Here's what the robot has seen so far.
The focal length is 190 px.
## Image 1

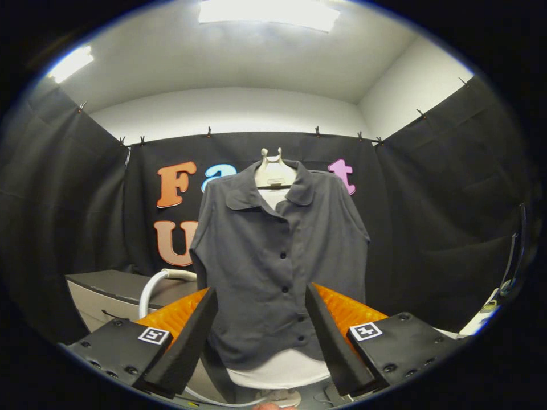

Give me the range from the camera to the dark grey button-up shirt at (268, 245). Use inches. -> About 18.0in.
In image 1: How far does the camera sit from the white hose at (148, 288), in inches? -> Roughly 15.4in.
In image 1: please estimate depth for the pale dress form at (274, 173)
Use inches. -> Somewhere near 21.7in.
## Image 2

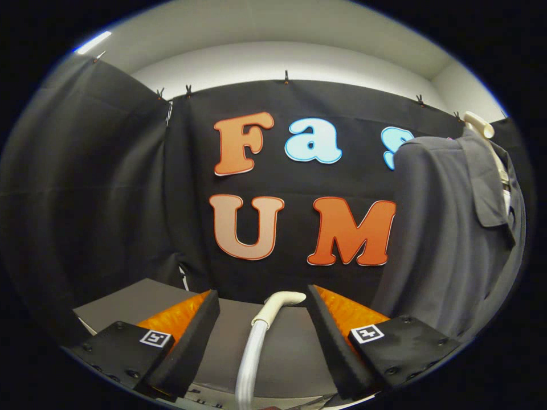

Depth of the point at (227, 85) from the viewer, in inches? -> The camera is 34.9in from the point at (227, 85).
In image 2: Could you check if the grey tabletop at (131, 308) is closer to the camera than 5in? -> Nope.
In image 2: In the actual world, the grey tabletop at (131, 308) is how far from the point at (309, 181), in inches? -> Somewhere around 32.3in.
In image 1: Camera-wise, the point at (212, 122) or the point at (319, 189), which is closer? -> the point at (319, 189)
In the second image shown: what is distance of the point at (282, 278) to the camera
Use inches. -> Roughly 31.4in.
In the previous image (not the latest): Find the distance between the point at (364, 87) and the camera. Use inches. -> Its depth is about 64.1in.
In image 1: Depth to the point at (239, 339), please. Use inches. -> The camera is 13.8in from the point at (239, 339).
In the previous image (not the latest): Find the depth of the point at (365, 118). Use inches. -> Looks like 70.4in.
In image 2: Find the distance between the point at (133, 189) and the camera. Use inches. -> Maybe 26.5in.
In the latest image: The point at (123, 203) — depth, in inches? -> Roughly 23.9in from the viewpoint.
